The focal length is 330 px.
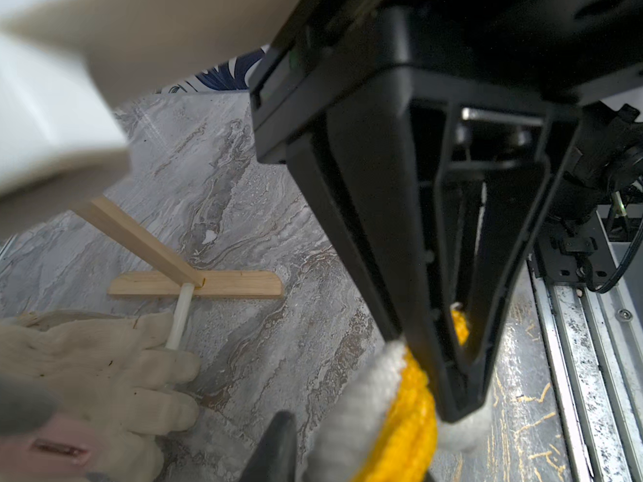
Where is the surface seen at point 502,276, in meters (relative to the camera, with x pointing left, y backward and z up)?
(-0.054, -0.094, -0.010)

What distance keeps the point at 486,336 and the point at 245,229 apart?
39.0 centimetres

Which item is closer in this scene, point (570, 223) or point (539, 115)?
point (539, 115)

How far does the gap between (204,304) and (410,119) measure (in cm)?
38.7

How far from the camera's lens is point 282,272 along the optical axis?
0.406m

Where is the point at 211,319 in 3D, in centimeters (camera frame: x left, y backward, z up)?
(12.8, -39.0, -8.6)

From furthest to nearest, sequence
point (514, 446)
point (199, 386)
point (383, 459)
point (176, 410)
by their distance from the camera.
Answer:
point (199, 386) → point (176, 410) → point (514, 446) → point (383, 459)

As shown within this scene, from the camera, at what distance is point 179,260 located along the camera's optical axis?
0.361 m

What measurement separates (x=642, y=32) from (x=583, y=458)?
0.339 m

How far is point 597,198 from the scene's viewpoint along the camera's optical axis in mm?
328

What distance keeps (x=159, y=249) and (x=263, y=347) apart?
143 millimetres

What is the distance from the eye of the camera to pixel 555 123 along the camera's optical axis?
0.081 m

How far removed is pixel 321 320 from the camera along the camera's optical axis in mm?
366

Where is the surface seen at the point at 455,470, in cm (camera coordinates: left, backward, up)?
(-11.7, -27.8, -18.8)

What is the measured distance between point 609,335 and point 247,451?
37.1 centimetres

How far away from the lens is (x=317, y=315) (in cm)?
37.1

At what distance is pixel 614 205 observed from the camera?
333mm

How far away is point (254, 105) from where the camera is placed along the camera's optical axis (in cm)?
9.7

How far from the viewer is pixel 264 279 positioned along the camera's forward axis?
15.48 inches

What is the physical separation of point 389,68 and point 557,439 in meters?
0.353

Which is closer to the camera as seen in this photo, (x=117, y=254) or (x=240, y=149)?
(x=117, y=254)

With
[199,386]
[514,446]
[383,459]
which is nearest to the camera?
[383,459]

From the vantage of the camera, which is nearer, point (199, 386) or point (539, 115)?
point (539, 115)
